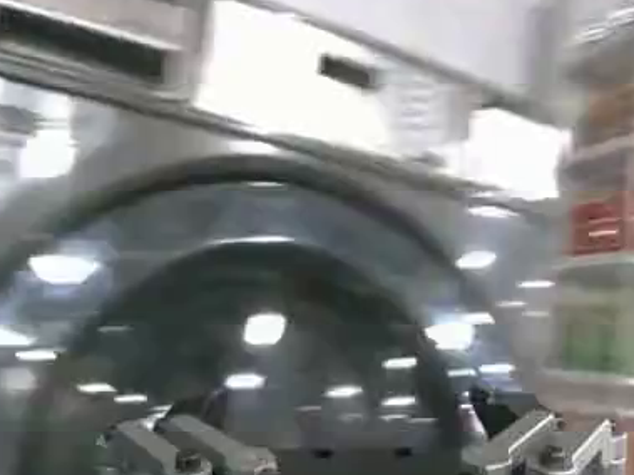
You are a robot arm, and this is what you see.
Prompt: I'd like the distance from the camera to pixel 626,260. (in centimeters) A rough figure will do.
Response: around 136 centimeters

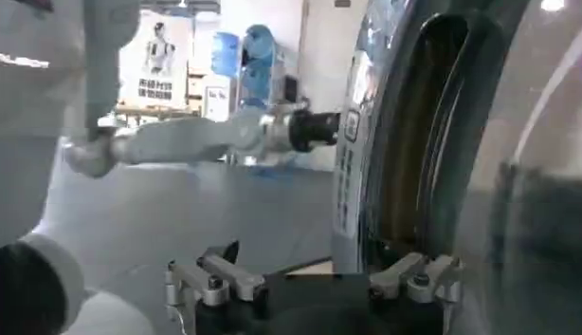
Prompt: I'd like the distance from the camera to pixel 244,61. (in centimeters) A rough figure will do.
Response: around 300 centimeters

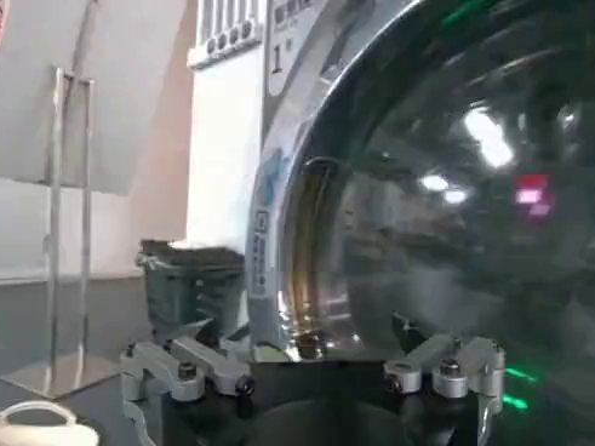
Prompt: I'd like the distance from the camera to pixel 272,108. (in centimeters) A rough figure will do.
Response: around 48 centimeters

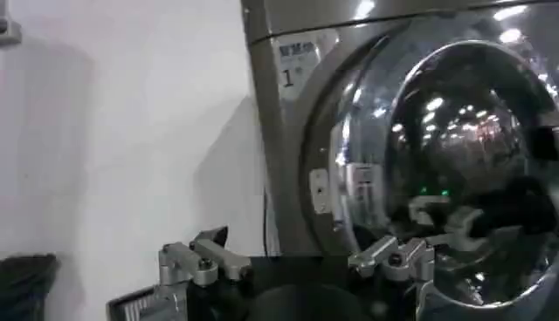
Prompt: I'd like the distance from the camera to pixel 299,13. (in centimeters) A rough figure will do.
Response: around 53 centimeters

